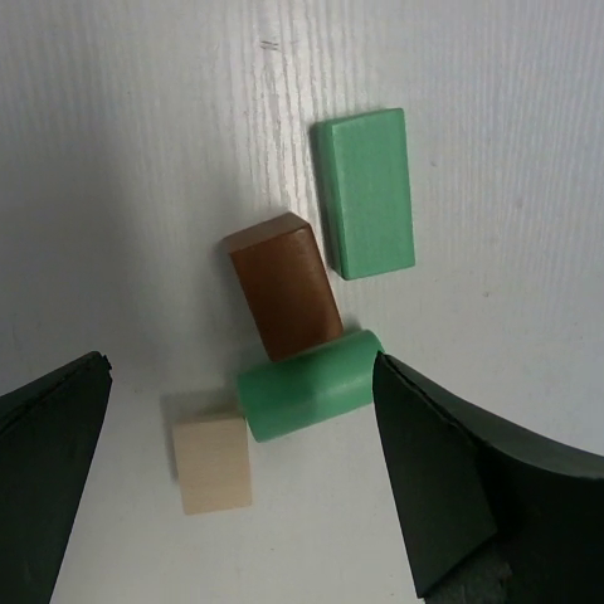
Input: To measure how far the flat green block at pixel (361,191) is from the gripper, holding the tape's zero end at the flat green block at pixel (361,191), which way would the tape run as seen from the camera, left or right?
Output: left
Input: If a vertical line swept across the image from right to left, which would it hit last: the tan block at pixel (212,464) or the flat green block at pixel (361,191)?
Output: the tan block
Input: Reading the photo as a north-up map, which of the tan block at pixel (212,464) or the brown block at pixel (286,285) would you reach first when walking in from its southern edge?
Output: the tan block
